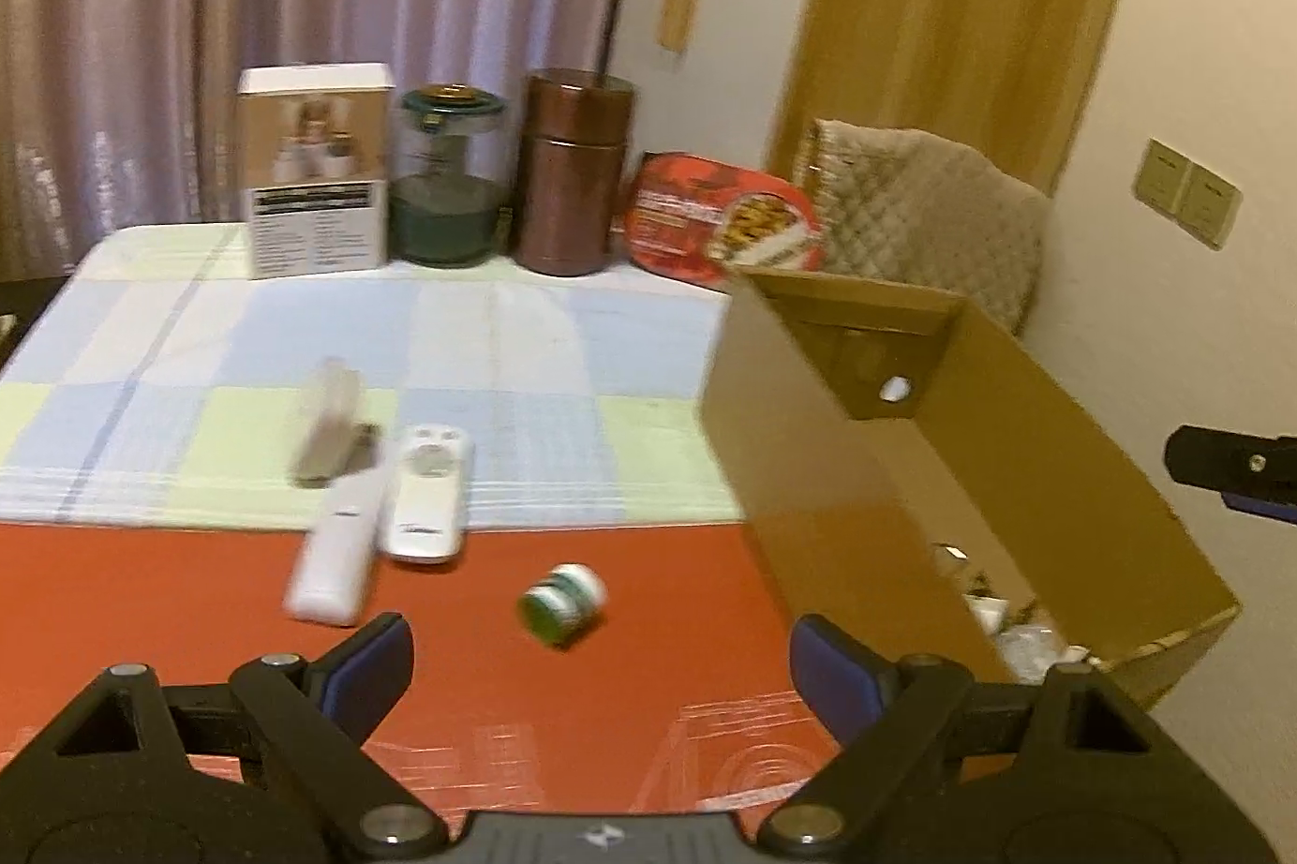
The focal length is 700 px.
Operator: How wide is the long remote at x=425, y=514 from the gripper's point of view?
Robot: About 4.2 centimetres
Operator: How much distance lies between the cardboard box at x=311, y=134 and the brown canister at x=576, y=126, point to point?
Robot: About 24.0 centimetres
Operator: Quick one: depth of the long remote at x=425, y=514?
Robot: About 39.7 centimetres
